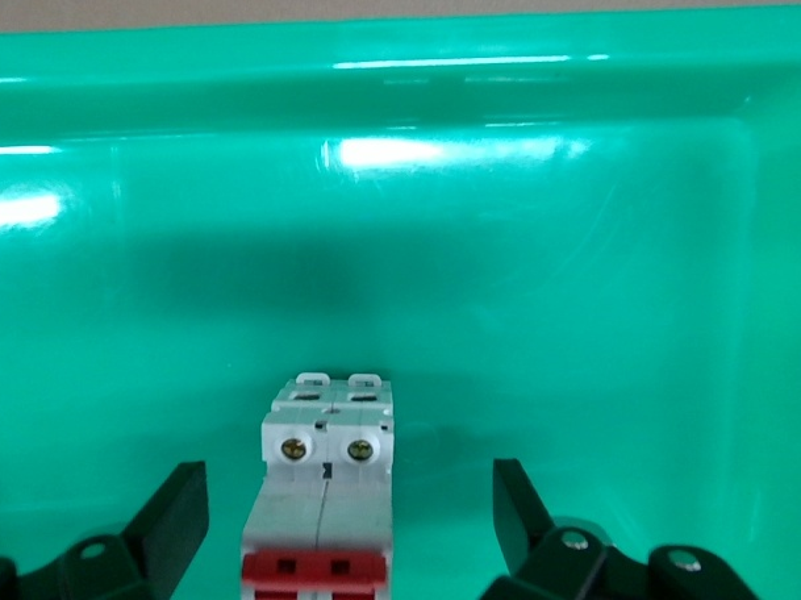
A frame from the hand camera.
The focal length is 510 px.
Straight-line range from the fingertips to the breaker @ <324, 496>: 3.5 centimeters.
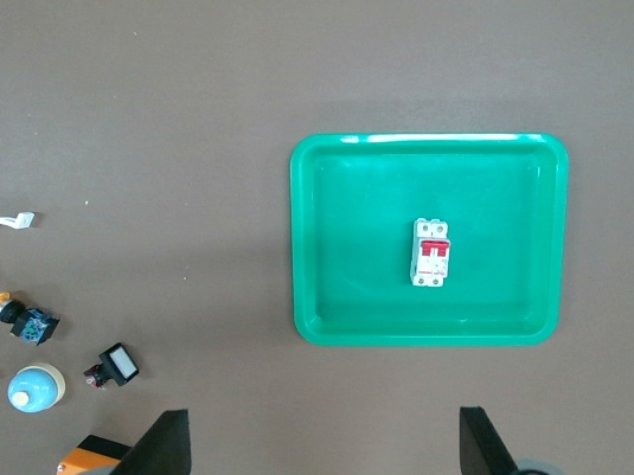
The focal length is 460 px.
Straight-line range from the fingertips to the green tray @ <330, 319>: 44.3 centimeters.
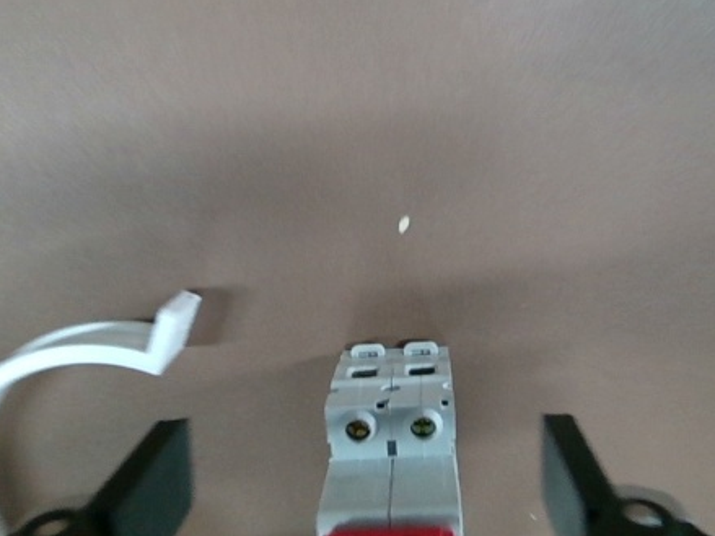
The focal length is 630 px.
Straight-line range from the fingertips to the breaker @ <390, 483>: 1.4 centimeters.
